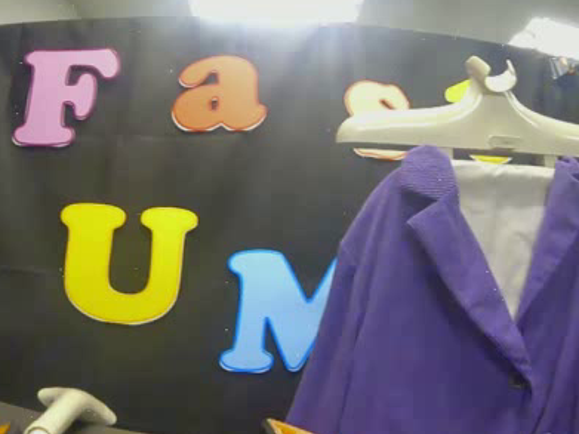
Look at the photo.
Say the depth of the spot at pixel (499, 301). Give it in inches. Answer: I'd estimate 19.1in.
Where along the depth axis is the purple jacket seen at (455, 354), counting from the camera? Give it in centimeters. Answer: The depth is 48.1cm.
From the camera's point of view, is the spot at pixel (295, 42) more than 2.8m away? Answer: no
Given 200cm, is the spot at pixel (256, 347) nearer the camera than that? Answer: yes
